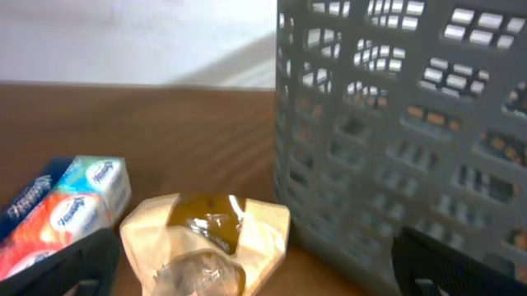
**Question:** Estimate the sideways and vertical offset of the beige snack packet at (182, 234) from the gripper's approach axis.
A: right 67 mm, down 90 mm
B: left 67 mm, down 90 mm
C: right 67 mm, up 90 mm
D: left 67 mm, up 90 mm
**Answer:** B

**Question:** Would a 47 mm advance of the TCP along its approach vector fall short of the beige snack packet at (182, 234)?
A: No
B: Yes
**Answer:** B

